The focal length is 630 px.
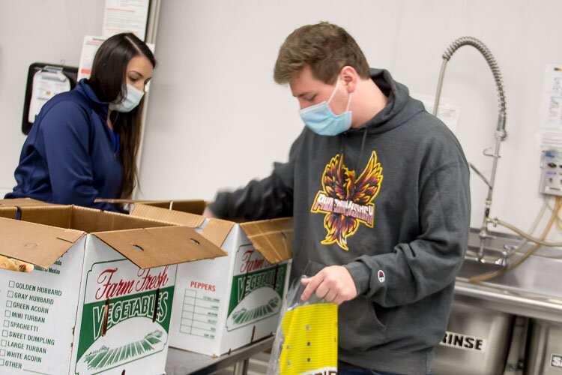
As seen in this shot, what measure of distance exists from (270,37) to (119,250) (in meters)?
1.84

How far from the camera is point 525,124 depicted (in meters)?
2.50

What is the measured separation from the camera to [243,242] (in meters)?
1.60

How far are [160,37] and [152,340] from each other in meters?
1.87

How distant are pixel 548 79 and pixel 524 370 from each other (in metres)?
1.13

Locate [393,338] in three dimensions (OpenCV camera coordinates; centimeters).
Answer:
(25, 34, 140)

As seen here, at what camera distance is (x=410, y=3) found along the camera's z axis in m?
2.60

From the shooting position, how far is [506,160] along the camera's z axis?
252 centimetres

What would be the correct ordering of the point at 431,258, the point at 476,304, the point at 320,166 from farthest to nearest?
the point at 476,304 > the point at 320,166 > the point at 431,258

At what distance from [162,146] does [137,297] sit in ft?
5.57

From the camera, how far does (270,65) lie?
2793mm

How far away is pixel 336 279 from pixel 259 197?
539 millimetres

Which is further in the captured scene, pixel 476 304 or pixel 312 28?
pixel 476 304

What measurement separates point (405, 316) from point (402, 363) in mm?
103

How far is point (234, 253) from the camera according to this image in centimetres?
156

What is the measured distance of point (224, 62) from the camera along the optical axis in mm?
2850

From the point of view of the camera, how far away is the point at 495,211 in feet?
8.30

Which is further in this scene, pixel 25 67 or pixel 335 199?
pixel 25 67

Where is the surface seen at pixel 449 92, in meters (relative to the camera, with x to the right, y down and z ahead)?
(0.69, -0.39, 2.58)

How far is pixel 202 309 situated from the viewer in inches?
62.2

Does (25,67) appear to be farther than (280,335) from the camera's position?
Yes

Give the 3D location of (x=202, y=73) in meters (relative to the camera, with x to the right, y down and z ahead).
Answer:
(-0.36, -0.52, 2.88)

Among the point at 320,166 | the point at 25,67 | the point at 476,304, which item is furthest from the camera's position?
the point at 25,67
